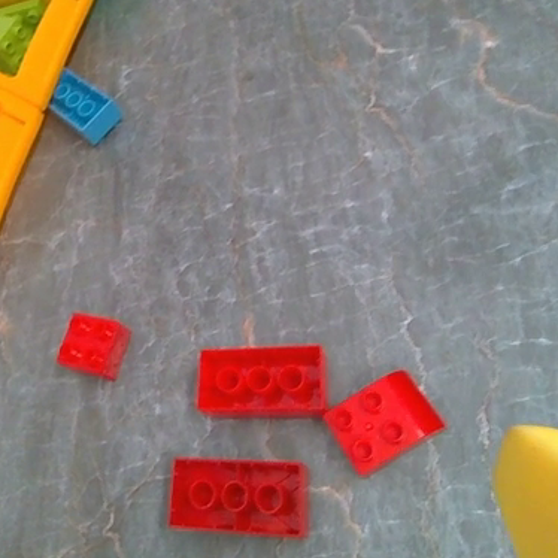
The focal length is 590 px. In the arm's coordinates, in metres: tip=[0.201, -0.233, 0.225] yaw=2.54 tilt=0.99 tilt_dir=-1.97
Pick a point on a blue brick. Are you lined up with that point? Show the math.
Blue brick: pixel (78, 105)
Going straight down, the gripper lands at: (346, 522)
Offset right in the image ≈ -0.154 m
Offset up in the image ≈ 0.276 m
Image right, in the arm's axes = (cos(yaw), sin(yaw)) = (cos(2.54), sin(2.54)) = (-0.824, 0.566)
Image up, in the arm's axes = (-sin(yaw), cos(yaw)) = (-0.566, -0.824)
Move = offset right × image right + offset up × image up = -0.154 × (-0.824, 0.566) + 0.276 × (-0.566, -0.824) = (-0.029, -0.315) m
Goal = tip + move = (0.201, -0.233) + (-0.029, -0.315) = (0.172, -0.548) m
Distance to move = √((-0.029)² + (-0.315)²) = 0.316 m
Lined up (within 0.02 m)? 0.316 ≥ 0.02, so no
